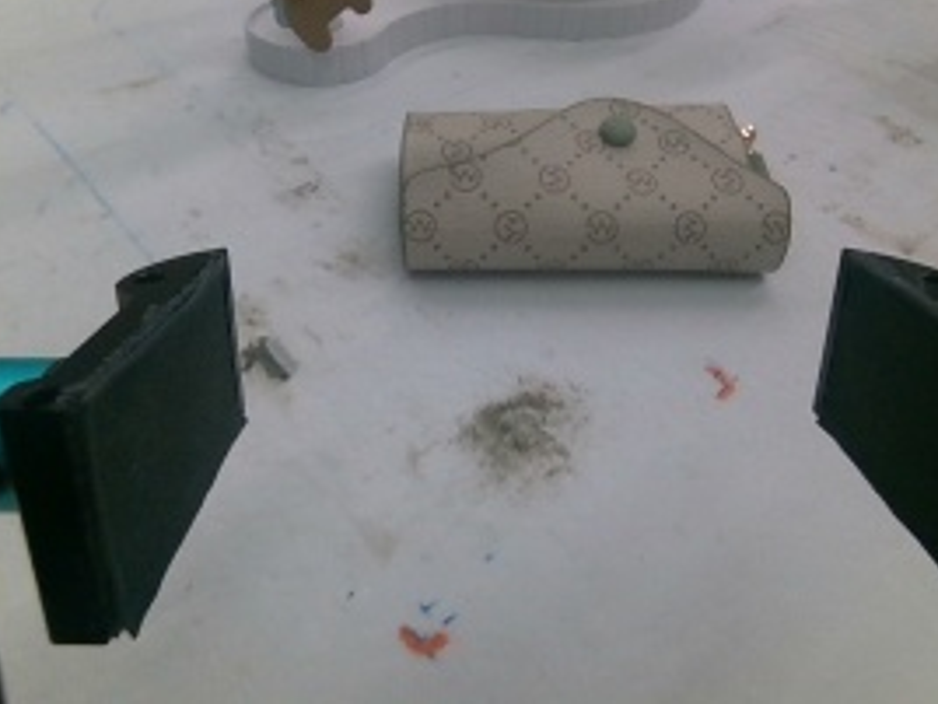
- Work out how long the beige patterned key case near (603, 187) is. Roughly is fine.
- 10 centimeters.
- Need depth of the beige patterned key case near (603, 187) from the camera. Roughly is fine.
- 20 centimeters.
